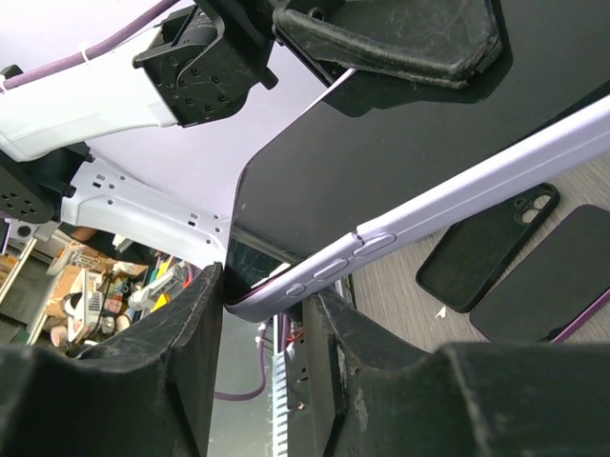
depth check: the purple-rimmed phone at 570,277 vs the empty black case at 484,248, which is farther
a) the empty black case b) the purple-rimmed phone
a
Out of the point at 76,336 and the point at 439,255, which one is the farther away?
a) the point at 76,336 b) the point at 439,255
a
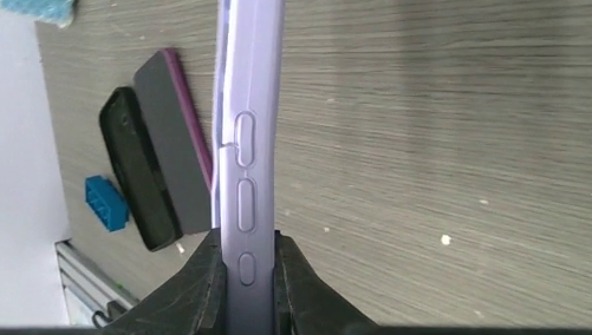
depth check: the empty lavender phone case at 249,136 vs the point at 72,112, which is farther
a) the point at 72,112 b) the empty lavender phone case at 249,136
a
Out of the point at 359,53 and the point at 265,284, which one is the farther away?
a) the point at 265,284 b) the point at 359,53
b
